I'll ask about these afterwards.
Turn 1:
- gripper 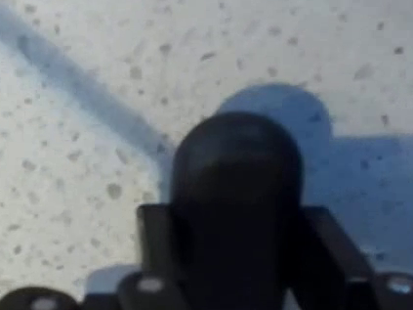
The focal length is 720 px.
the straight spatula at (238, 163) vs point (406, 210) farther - Point (406, 210).
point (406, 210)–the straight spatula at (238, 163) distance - 6.1 centimeters.
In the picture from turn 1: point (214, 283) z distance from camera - 16.8 centimeters.
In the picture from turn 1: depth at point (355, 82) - 18.3 centimeters.
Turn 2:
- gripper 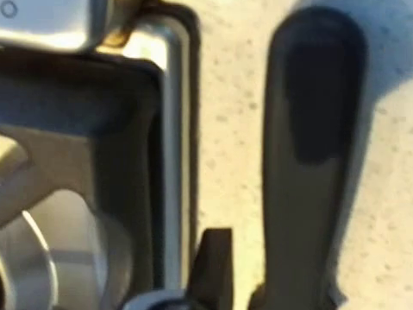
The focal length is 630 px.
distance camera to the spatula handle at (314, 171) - 18.8 centimeters.
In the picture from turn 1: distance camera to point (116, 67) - 17.3 centimeters.
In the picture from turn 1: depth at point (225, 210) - 16.2 centimeters.
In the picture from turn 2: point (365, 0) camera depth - 17.4 centimeters.
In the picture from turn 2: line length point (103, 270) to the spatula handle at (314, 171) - 7.9 centimeters.
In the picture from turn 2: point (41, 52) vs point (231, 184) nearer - Point (41, 52).
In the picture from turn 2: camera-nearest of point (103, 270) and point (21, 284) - Point (103, 270).
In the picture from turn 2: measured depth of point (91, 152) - 17.3 centimeters.
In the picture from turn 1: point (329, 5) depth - 17.4 centimeters.
